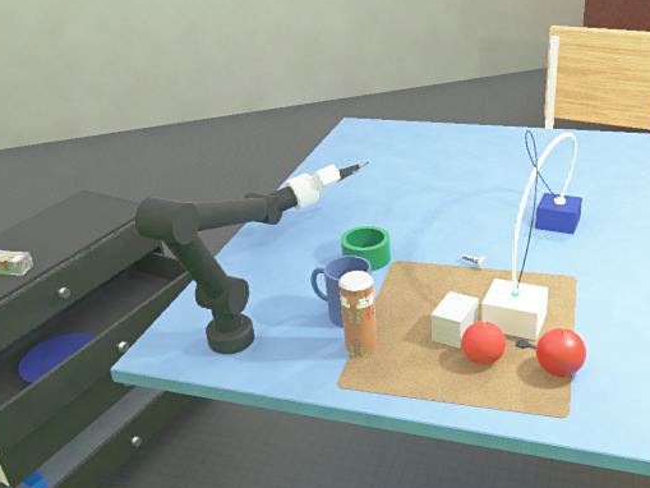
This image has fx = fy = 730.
Depth of the box seen at (453, 318) from the viewer, in cm? A rough figure will do.
Answer: 115
quick q: the can seen at (358, 313) farther from cam than point (54, 487)? Write 1 for yes and 0 for no.
Answer: 0
Does point (336, 178) lie beyond 93cm of the camera? Write 1 for yes and 0 for no.
Answer: 1
